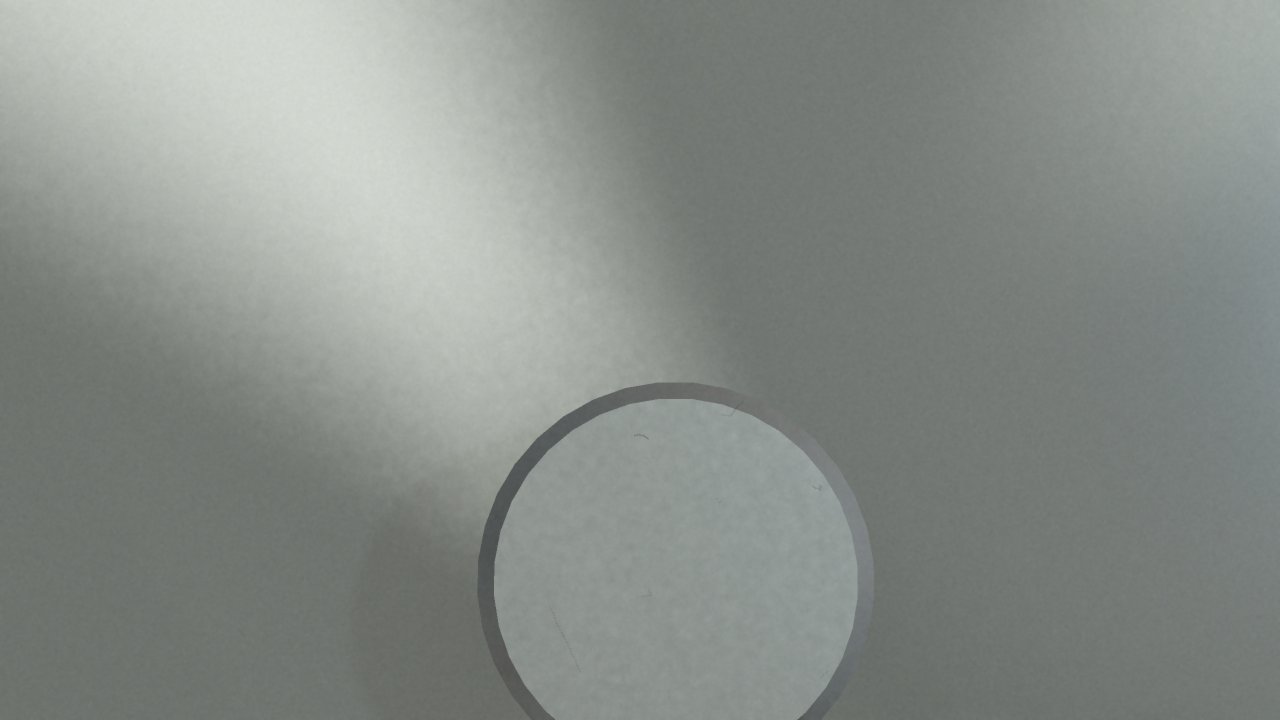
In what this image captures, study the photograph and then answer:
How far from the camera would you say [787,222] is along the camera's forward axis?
35.4 cm

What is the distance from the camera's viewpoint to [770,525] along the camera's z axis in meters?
0.31

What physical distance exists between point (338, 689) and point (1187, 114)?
9.66 inches

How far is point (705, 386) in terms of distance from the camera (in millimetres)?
318

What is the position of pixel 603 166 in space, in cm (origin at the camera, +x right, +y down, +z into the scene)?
(-0.9, -4.7, 35.7)

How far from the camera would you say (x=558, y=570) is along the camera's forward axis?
31.0 cm

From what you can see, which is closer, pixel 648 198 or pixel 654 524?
pixel 654 524

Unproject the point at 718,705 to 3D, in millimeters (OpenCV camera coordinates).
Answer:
(16, 72, 306)

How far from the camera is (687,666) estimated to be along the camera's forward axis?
0.31 meters

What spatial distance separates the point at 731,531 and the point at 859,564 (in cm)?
2.8

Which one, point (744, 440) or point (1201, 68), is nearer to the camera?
point (744, 440)

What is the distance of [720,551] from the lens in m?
0.31

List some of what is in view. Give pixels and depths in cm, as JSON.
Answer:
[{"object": "can", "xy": [675, 564], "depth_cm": 30.9}]

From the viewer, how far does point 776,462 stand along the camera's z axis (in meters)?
0.31

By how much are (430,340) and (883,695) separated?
13.6cm

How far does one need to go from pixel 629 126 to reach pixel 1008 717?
16.6 cm

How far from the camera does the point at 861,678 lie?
13.39 inches
